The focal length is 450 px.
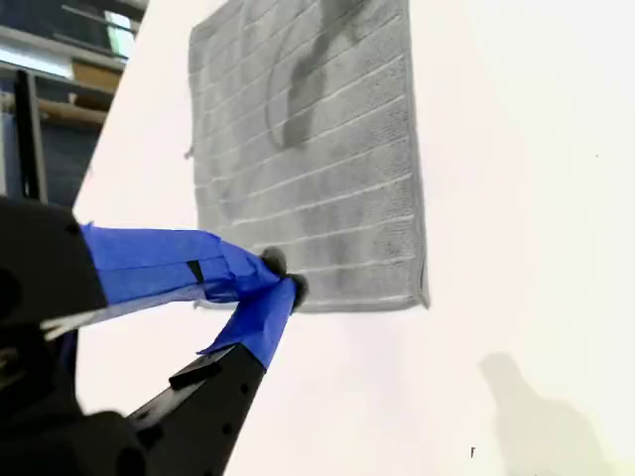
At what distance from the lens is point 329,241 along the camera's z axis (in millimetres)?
329

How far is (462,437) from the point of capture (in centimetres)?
24.0

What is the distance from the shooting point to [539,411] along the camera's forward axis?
213 millimetres

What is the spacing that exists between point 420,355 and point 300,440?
5.33 inches

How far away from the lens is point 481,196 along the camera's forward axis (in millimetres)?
242

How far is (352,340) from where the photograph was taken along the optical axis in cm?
30.5

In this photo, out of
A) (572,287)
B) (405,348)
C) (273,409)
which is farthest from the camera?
(273,409)

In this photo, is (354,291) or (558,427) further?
(354,291)

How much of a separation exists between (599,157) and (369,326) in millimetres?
162

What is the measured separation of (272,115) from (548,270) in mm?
262

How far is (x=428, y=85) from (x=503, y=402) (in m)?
0.184

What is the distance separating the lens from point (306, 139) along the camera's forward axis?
357mm

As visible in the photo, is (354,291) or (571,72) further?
(354,291)

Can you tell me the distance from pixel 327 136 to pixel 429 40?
9.9cm

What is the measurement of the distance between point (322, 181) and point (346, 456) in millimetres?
193

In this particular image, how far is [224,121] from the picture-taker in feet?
1.482

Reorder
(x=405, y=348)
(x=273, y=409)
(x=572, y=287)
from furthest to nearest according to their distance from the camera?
(x=273, y=409)
(x=405, y=348)
(x=572, y=287)

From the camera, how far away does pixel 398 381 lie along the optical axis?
0.898ft

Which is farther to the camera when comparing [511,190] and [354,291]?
[354,291]

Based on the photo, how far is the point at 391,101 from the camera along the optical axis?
0.297 metres

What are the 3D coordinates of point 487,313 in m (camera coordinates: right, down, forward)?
(0.087, 0.040, 0.235)

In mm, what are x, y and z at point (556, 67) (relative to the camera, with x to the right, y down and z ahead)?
(113, -82, 217)

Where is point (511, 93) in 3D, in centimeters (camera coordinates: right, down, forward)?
(9.9, -7.5, 23.4)
